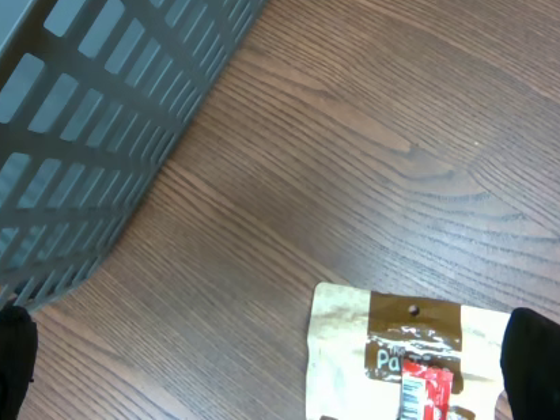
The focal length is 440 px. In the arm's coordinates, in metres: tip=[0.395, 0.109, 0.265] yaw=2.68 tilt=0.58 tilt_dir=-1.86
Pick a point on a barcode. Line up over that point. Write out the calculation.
Barcode: pixel (412, 385)
Spot straight below the gripper: (299, 256)
Offset right in the image ≈ 0.083 m
Offset up in the image ≈ -0.087 m
Image right, in the arm's axes = (cos(yaw), sin(yaw)) = (cos(2.68), sin(2.68)) = (-0.895, 0.445)
Image up, in the arm's axes = (-sin(yaw), cos(yaw)) = (-0.445, -0.895)
Move = offset right × image right + offset up × image up = 0.083 × (-0.895, 0.445) + (-0.087) × (-0.445, -0.895) = (-0.036, 0.115) m
Goal = tip + move = (0.395, 0.109) + (-0.036, 0.115) = (0.359, 0.224) m
Length of the move = √((-0.036)² + 0.115²) = 0.121 m
Lined up before moving (within 0.02 m)? 0.121 ≥ 0.02, so no
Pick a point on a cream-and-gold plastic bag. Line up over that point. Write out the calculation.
Cream-and-gold plastic bag: pixel (373, 329)
Spot straight below the gripper: (299, 256)
Offset right in the image ≈ 0.057 m
Offset up in the image ≈ -0.054 m
Image right, in the arm's axes = (cos(yaw), sin(yaw)) = (cos(2.68), sin(2.68)) = (-0.895, 0.445)
Image up, in the arm's axes = (-sin(yaw), cos(yaw)) = (-0.445, -0.895)
Move = offset right × image right + offset up × image up = 0.057 × (-0.895, 0.445) + (-0.054) × (-0.445, -0.895) = (-0.027, 0.074) m
Goal = tip + move = (0.395, 0.109) + (-0.027, 0.074) = (0.368, 0.183) m
Length of the move = √((-0.027)² + 0.074²) = 0.079 m
Lined up before moving (within 0.02 m)? 0.079 ≥ 0.02, so no
